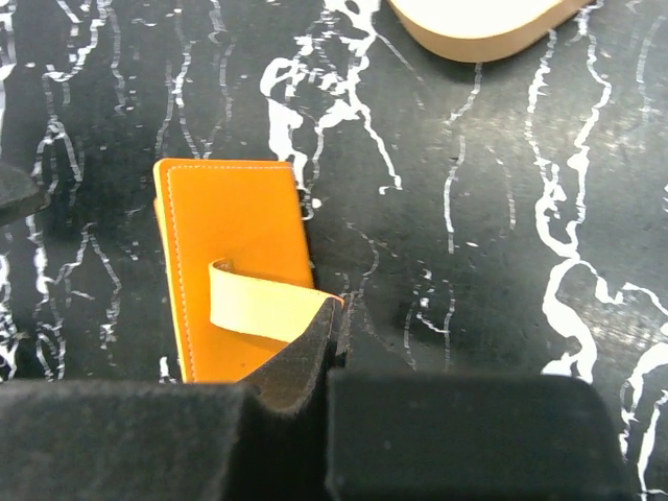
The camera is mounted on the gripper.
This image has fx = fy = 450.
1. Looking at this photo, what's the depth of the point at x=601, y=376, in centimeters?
19.5 centimeters
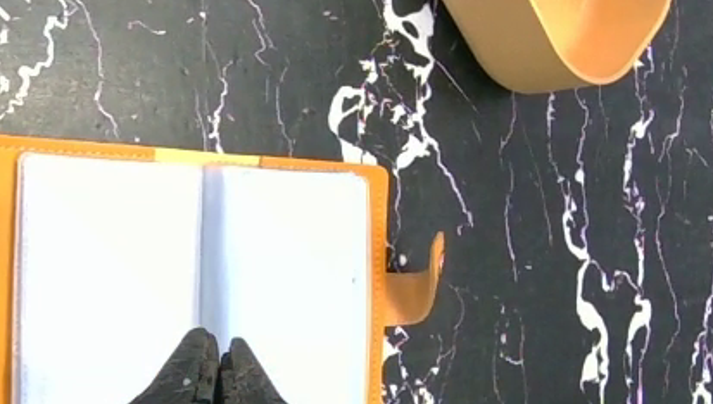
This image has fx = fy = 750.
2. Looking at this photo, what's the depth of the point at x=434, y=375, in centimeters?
32.6 centimeters
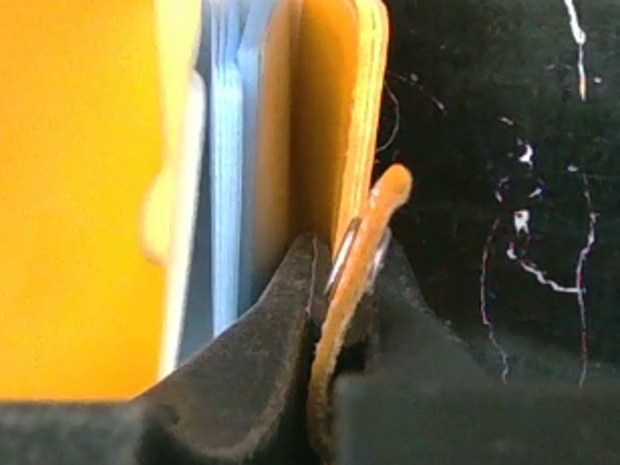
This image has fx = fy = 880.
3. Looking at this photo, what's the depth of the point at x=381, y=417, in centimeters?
3.4 centimeters
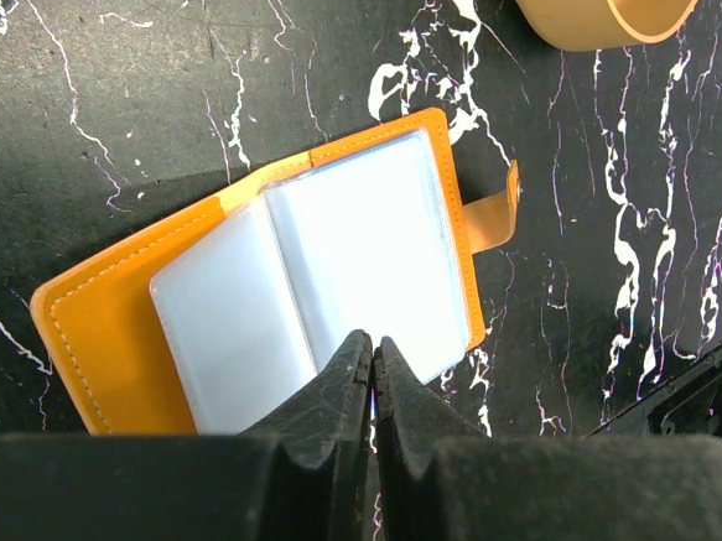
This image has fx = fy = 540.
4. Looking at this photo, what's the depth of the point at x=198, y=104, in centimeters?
16.0 centimeters
